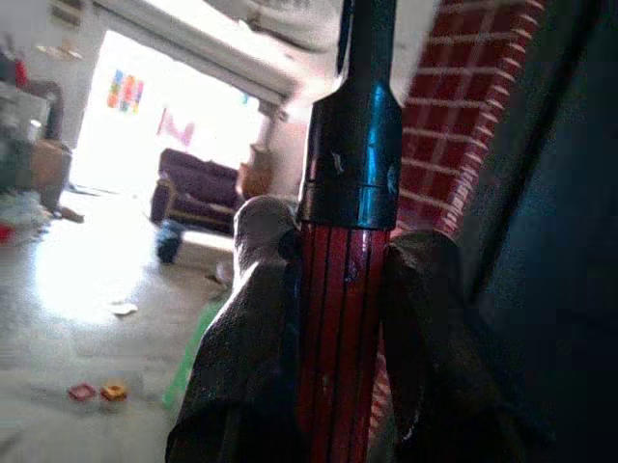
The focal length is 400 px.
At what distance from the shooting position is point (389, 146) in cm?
8.7

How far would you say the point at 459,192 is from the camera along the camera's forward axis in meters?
0.623

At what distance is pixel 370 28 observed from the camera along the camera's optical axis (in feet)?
0.277

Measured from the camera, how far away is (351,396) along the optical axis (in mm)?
89

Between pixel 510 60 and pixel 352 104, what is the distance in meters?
0.637

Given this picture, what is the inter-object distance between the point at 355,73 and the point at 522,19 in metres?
0.661

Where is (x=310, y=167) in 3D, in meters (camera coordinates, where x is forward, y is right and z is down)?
(0.089, -0.001, -0.014)

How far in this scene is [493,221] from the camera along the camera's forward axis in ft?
2.046

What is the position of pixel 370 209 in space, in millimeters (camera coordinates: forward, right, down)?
(86, 12, -4)

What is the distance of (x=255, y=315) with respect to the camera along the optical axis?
0.212 ft

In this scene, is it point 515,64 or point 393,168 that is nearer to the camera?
point 393,168

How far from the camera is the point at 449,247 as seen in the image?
91 mm

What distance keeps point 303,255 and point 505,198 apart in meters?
0.620

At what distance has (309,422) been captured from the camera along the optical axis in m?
0.088

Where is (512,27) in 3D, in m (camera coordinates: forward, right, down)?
(0.604, 0.305, -0.309)

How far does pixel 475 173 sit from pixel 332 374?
59.2cm

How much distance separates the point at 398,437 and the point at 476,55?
69.9 centimetres

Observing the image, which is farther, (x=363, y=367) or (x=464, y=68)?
(x=464, y=68)

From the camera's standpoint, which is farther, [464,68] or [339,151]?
[464,68]

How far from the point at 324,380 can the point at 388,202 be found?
0.042 metres

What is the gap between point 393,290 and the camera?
82 millimetres
